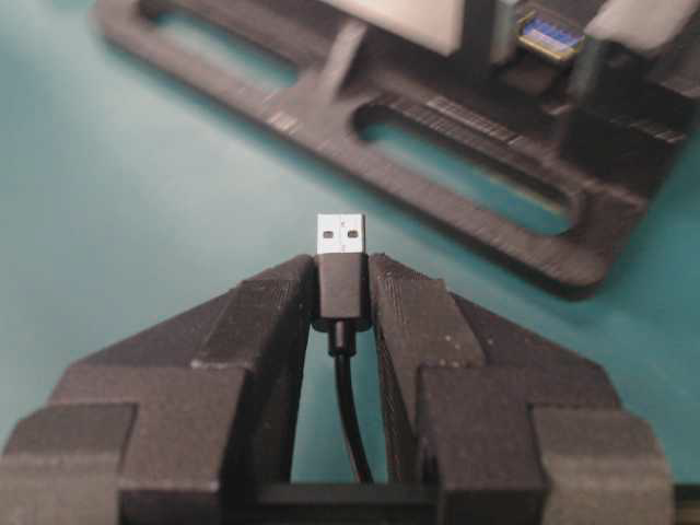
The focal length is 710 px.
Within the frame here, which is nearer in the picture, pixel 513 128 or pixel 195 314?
pixel 195 314

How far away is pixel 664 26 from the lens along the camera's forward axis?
172 millimetres

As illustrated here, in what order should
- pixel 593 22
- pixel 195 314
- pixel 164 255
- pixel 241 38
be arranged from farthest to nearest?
pixel 241 38, pixel 164 255, pixel 593 22, pixel 195 314

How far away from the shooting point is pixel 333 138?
220mm

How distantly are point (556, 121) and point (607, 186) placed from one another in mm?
24

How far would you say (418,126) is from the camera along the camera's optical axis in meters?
0.227

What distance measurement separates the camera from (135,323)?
0.195 m

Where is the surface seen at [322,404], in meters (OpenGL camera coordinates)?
(-0.006, -0.034, -0.181)

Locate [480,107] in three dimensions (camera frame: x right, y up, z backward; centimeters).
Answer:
(4.1, 5.0, -21.9)

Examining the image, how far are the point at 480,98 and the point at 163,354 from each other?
0.508ft

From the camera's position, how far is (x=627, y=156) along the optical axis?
0.641 feet

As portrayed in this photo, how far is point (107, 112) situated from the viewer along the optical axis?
0.792 ft

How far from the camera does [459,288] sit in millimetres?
199

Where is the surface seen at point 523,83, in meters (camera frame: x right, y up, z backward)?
(0.050, 0.053, -0.201)

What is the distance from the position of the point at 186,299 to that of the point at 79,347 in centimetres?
3.1

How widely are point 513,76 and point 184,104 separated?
11.1 centimetres

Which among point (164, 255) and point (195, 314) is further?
point (164, 255)

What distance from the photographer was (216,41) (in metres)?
0.264

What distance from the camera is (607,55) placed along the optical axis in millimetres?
175

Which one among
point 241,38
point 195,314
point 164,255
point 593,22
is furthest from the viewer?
point 241,38

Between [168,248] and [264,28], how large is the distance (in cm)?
9.7

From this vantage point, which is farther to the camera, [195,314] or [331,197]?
[331,197]

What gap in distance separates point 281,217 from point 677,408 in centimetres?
11.9
